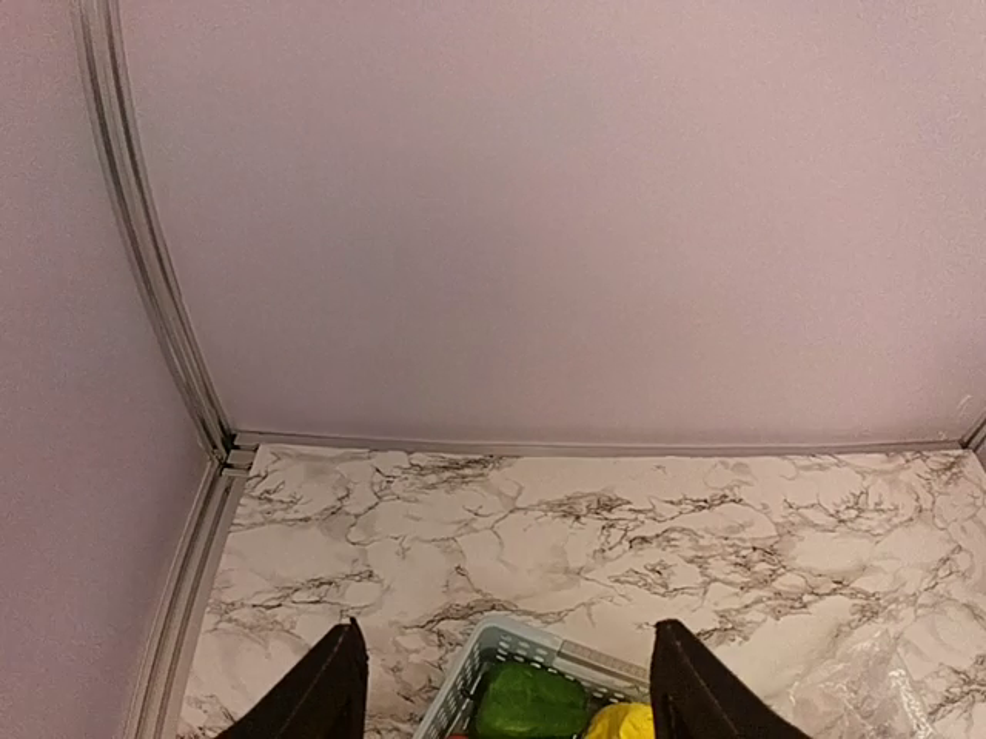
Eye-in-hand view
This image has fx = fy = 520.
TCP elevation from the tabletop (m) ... 0.365
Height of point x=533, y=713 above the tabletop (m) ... 0.065
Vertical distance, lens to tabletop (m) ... 0.467
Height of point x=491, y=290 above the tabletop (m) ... 0.195
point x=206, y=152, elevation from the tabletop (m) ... 0.338
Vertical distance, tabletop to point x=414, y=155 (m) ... 0.326
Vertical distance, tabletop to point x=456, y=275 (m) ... 0.210
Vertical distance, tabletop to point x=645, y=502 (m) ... 0.000
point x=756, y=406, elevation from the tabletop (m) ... 0.061
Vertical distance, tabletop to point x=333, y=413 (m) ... 0.022
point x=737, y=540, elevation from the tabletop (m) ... 0.000
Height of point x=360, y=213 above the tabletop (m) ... 0.271
